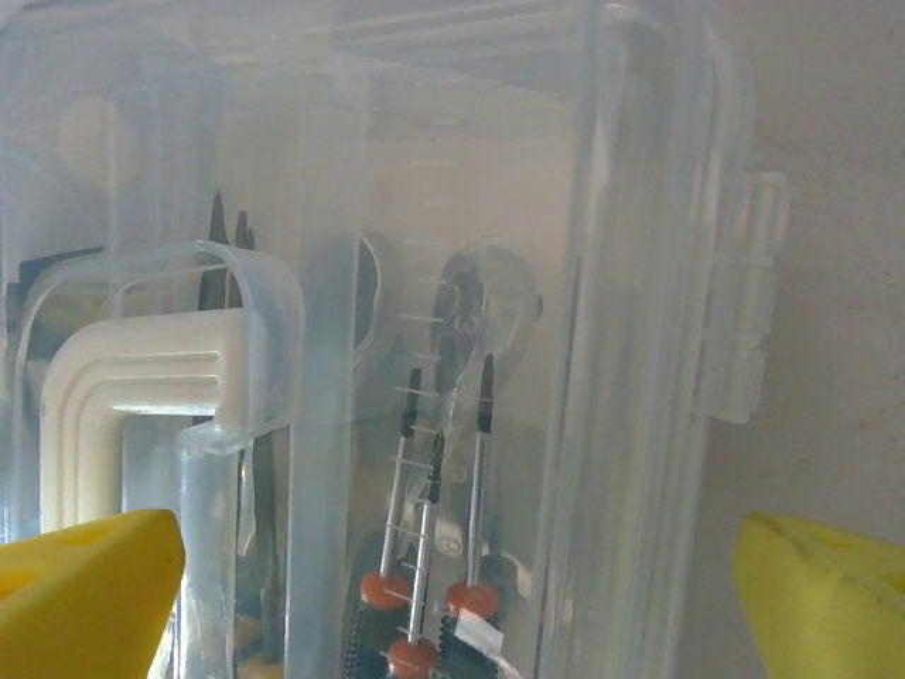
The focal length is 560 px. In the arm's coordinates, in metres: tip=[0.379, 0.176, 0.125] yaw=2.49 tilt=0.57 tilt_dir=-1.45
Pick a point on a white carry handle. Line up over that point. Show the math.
White carry handle: at (177, 364)
Where the gripper would land: (581, 421)
Offset right in the picture ≈ -0.050 m
Offset up in the picture ≈ 0.028 m
Picture right, in the arm's axes = (cos(yaw), sin(yaw)) = (cos(2.49), sin(2.49)) = (-0.795, 0.606)
Picture up, in the arm's axes = (-sin(yaw), cos(yaw)) = (-0.606, -0.795)
Move = offset right × picture right + offset up × picture up = -0.050 × (-0.795, 0.606) + 0.028 × (-0.606, -0.795) = (0.023, -0.053) m
New position = tip + move = (0.379, 0.176) + (0.023, -0.053) = (0.402, 0.123) m
Distance to move = √(0.023² + (-0.053)²) = 0.058 m
Lined up to begin with (within 0.02 m)? 0.058 ≥ 0.02, so no
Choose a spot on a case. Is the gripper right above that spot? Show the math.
Case: at (495, 187)
Where the gripper would land: (581, 421)
Offset right in the picture ≈ -0.032 m
Offset up in the picture ≈ 0.080 m
Picture right, in the arm's axes = (cos(yaw), sin(yaw)) = (cos(2.49), sin(2.49)) = (-0.795, 0.606)
Picture up, in the arm's axes = (-sin(yaw), cos(yaw)) = (-0.606, -0.795)
Move = offset right × picture right + offset up × picture up = -0.032 × (-0.795, 0.606) + 0.080 × (-0.606, -0.795) = (-0.023, -0.083) m
New position = tip + move = (0.379, 0.176) + (-0.023, -0.083) = (0.356, 0.093) m
Distance to move = √((-0.023)² + (-0.083)²) = 0.086 m
Lined up (within 0.02 m)? 0.086 ≥ 0.02, so no
